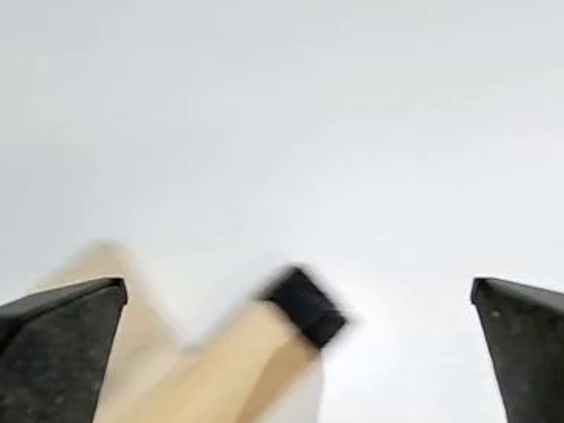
Question: How far into the scene is the spot at <38, 332>, counting from the camera, in millimeters? Number only.
Answer: 72

Question: What's the distance between the spot at <32, 312> and the spot at <206, 326>, in millimeters? Number only.
Answer: 66

Question: what depth is the spot at <32, 312> at
(Unit: millimeters) Number only.
Answer: 73

Question: checking depth order, the spot at <102, 321> or the spot at <206, 326> nearer the camera?
Answer: spot at <102, 321>

Question: What is the distance between the camera and the spot at <58, 315>, in millimeters? Number only.
Answer: 77

